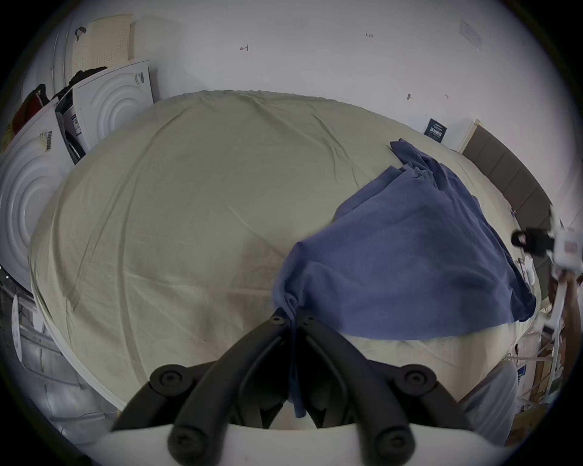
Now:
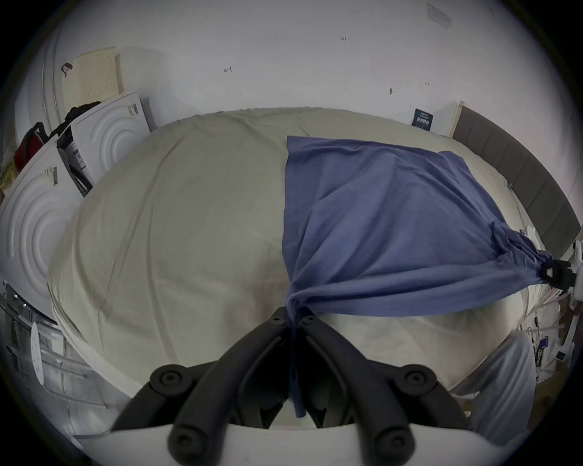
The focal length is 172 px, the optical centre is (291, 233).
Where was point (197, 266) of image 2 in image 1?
[173, 261]
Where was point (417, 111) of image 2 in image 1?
[432, 121]
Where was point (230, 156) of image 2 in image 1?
[232, 133]
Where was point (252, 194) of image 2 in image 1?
[252, 178]
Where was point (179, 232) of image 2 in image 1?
[160, 214]
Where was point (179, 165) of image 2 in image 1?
[175, 138]
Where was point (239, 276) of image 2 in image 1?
[224, 281]
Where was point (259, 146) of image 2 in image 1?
[266, 128]
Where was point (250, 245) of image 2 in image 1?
[241, 242]
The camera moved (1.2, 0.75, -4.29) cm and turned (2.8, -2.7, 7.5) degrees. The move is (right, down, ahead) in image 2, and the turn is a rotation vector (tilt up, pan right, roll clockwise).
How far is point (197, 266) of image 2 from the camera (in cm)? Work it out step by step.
In image 1: (173, 261)
Lens distortion: too large to triangulate
Depth ≈ 18.9 cm
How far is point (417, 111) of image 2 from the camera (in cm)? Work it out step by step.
In image 1: (432, 121)
Lens distortion: too large to triangulate
Depth ≈ 77.3 cm
